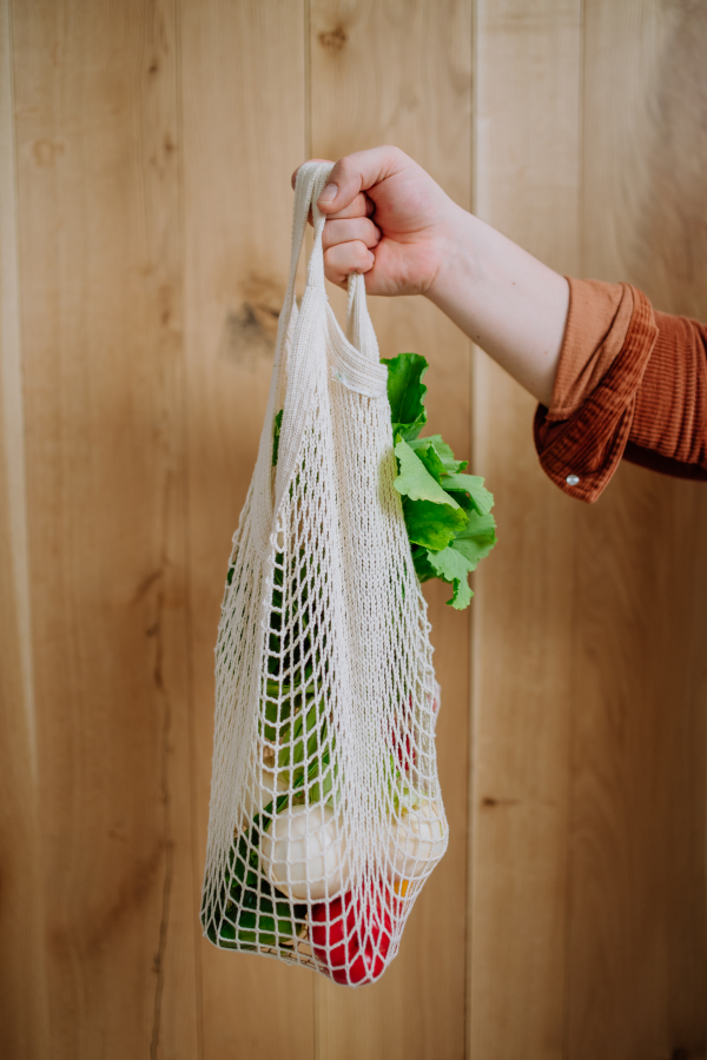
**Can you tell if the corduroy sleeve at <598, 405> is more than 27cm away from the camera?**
Yes

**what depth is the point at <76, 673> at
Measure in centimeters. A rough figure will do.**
75cm

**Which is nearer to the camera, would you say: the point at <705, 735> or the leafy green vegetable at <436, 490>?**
The leafy green vegetable at <436, 490>

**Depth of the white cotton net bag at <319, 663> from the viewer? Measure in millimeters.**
484mm

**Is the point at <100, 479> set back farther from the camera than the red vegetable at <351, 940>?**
Yes

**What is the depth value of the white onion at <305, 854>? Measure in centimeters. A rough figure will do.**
46cm

